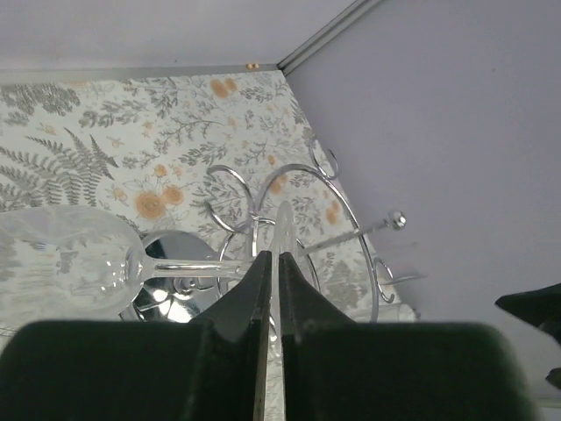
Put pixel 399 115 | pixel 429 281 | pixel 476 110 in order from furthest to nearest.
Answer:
pixel 429 281 → pixel 399 115 → pixel 476 110

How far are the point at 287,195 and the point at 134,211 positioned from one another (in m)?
0.318

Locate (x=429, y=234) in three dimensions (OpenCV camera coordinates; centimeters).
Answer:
(36.1, 4.8, 83.4)

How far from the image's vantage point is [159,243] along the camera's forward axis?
1.362ft

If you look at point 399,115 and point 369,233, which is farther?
point 369,233

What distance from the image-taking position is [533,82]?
2.081 ft

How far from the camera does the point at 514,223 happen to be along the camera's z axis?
0.731 metres

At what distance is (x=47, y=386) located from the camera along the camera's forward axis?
30 mm

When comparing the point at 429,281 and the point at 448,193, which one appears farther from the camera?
the point at 429,281

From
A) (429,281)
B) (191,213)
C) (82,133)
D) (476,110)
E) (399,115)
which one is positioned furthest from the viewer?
(429,281)

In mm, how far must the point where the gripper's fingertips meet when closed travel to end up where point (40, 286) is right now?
151

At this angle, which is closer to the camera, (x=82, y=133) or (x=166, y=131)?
(x=82, y=133)

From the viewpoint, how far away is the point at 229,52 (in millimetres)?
644

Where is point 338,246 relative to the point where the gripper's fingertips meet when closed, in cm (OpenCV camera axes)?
(12.7, 5.0, 60.1)

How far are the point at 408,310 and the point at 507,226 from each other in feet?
1.048

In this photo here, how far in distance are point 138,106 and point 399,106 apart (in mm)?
556

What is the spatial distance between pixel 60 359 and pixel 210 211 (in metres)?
0.488

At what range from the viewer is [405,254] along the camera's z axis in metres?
0.884

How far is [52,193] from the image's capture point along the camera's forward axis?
1.189 feet

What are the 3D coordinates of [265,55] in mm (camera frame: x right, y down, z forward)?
(-40, -357, 761)

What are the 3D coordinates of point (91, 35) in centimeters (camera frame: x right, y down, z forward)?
(-22.5, -21.1, 39.7)

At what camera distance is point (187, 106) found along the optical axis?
21.78 inches

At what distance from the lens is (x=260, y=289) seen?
99mm

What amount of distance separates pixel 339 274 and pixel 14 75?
1.993 feet

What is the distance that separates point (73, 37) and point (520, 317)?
57.5 centimetres

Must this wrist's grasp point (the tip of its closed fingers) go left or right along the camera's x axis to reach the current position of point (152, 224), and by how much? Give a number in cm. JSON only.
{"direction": "left", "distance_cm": 16.4}

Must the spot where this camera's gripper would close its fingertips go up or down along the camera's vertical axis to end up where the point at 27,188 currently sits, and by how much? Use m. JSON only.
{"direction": "up", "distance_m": 0.046}
